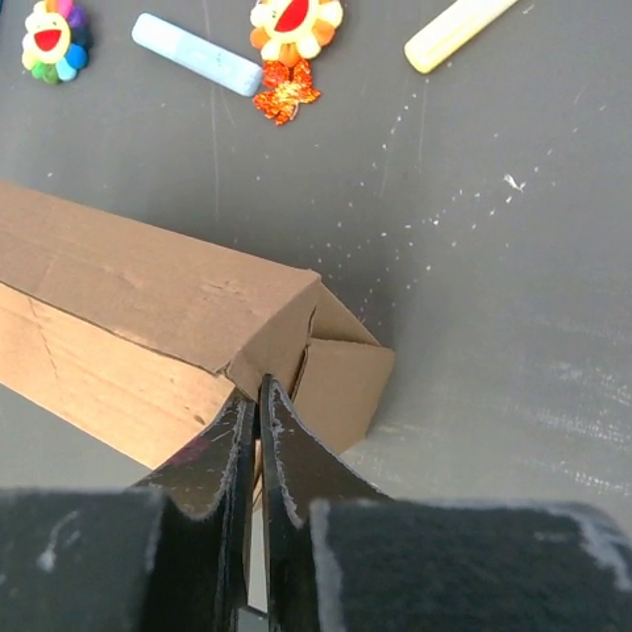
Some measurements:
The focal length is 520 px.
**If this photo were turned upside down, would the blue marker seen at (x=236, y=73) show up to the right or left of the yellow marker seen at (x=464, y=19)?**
Right

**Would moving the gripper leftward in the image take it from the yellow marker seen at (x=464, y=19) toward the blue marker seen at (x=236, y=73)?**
Yes

